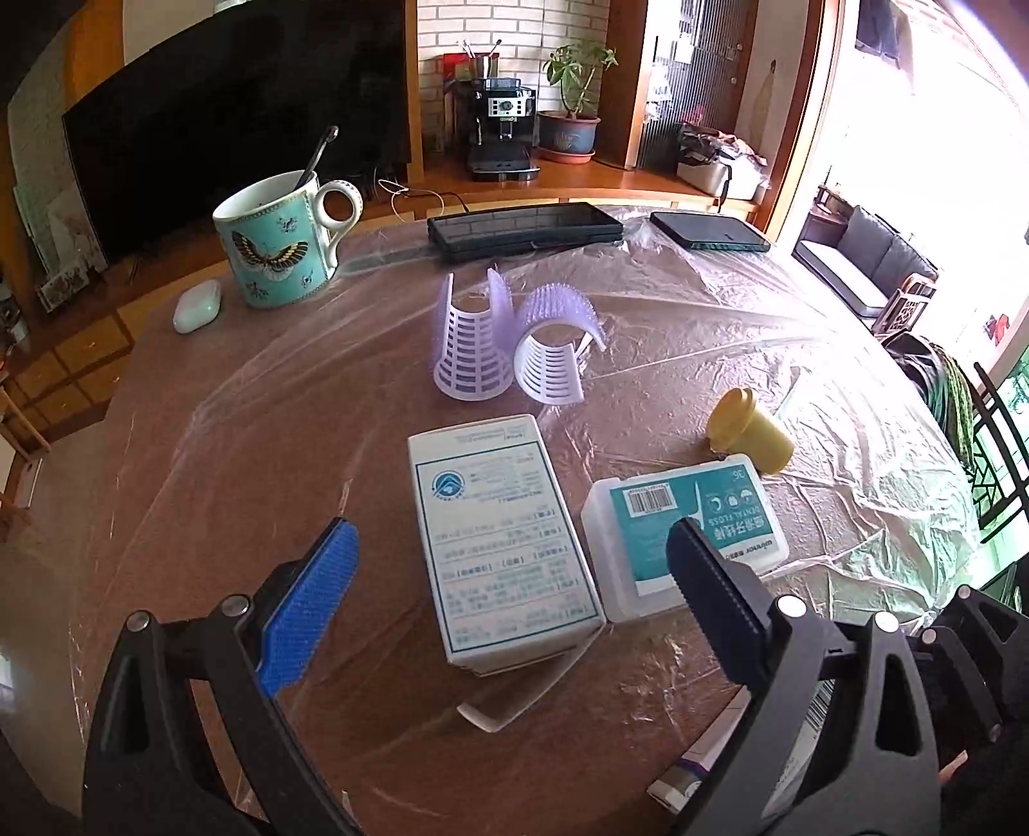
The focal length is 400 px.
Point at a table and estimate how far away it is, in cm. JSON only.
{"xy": [226, 451], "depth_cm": 17.3}
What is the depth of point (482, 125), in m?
0.978
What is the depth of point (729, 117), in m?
1.188
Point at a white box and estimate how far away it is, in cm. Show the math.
Position in the image: (505, 547)
Edges: (426, 562), (571, 522)
Size in pixels = sqrt((571 - 426)**2 + (562 - 522)**2) = 150 px
Physical size ~ 4.4 cm
Distance = focal length * physical size / size in pixels = 400 * 4.4 / 150 = 11.7 cm
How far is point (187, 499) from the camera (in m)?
0.153
